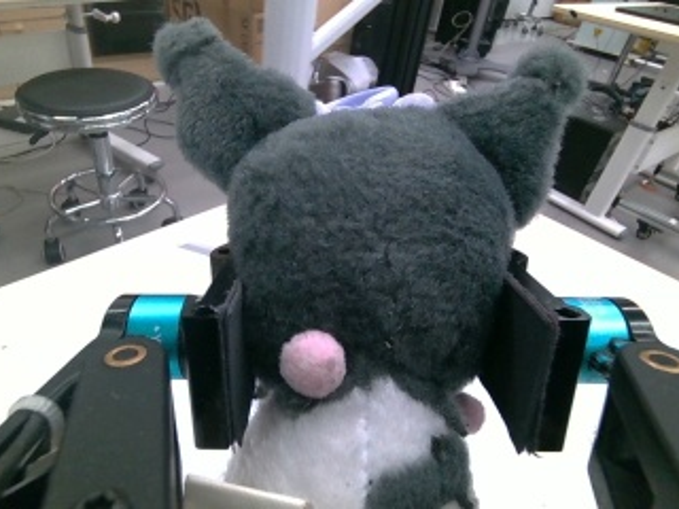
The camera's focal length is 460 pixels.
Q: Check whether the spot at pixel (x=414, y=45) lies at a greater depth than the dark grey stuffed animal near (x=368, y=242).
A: Yes.
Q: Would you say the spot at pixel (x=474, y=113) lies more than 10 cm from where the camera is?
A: No.
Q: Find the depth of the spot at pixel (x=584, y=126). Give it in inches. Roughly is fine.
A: 71 in.
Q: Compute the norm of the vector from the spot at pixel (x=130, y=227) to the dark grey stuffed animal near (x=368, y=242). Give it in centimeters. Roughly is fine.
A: 143 cm.
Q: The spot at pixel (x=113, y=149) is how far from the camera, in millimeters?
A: 1615 mm.
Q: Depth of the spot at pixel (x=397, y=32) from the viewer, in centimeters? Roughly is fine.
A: 192 cm.
